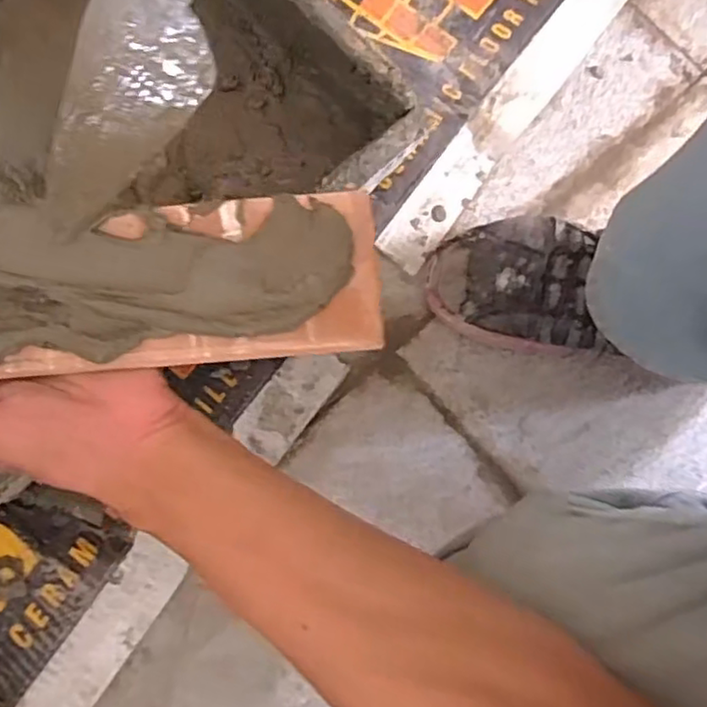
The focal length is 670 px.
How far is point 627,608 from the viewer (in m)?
0.357

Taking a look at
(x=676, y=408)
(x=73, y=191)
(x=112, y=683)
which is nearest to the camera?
(x=73, y=191)

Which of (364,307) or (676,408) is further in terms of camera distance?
(676,408)

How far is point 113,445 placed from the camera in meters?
0.316

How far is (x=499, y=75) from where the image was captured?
616 mm

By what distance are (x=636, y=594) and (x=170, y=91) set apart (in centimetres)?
34.0

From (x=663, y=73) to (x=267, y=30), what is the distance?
14.71 inches

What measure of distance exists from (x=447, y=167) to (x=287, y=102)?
0.156 meters

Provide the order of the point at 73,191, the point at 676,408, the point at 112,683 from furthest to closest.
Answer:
the point at 676,408, the point at 112,683, the point at 73,191

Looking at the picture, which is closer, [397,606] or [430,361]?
[397,606]

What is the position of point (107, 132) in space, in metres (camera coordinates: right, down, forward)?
(-0.126, -0.114, 0.316)

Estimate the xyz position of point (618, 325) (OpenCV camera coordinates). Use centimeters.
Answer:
(17.6, -2.5, 50.0)

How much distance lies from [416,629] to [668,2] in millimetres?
632

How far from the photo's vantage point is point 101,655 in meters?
0.529

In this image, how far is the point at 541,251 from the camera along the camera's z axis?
1.883 ft

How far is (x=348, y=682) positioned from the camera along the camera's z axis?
0.308m

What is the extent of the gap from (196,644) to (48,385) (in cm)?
32.0

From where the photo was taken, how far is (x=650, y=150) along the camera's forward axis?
0.644 metres

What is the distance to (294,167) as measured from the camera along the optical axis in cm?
56.0

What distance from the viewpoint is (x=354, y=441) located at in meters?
0.584

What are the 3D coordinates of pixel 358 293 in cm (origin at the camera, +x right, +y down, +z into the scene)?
(0.0, -3.2, 33.8)

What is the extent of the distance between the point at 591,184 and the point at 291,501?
0.445m

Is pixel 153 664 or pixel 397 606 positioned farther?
pixel 153 664
